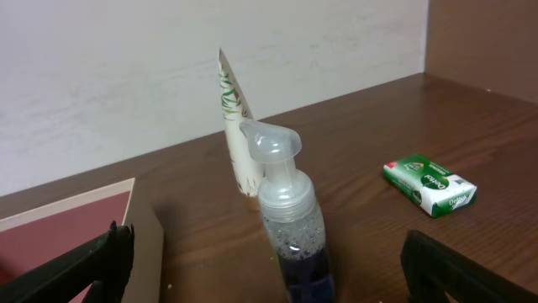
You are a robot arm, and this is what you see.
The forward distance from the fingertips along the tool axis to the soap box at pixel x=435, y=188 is 18.4 cm.
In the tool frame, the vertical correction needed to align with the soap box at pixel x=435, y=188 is 9.2 cm down.
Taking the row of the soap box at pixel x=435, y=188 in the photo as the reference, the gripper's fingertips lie below it.
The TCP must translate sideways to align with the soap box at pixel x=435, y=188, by 18.6 cm to the right.
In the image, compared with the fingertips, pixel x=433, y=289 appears lower.
